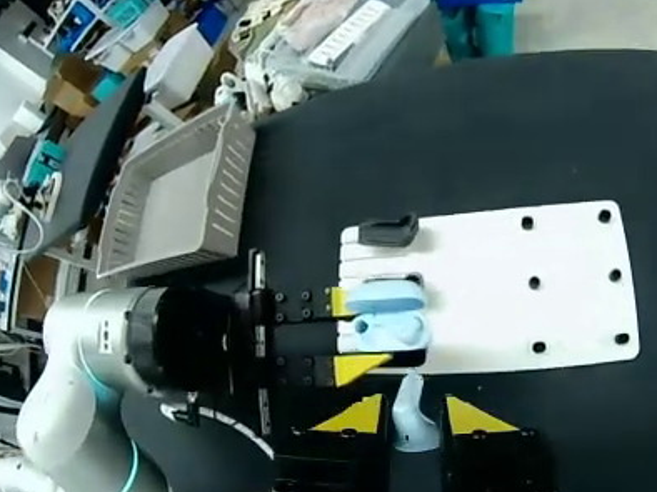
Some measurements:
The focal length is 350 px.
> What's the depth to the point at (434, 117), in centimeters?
About 40.1 cm
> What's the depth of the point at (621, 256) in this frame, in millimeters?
About 242 mm
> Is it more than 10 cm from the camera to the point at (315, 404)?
Yes
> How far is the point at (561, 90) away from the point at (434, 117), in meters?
About 0.166 m
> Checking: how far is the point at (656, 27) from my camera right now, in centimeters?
About 90.1 cm
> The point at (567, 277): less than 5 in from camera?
No
